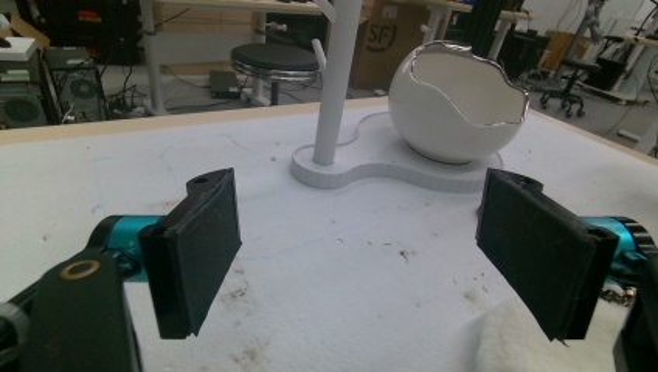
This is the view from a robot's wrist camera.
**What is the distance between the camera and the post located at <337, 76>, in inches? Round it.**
11 inches.

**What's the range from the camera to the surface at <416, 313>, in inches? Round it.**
8 inches.

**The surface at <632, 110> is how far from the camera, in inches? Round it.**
138 inches.

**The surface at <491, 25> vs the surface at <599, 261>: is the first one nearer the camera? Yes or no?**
No.

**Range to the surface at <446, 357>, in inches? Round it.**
7 inches.

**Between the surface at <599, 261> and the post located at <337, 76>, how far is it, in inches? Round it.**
9 inches.

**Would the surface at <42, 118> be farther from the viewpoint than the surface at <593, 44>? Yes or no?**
No.

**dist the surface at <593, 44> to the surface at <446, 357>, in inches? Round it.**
179 inches.

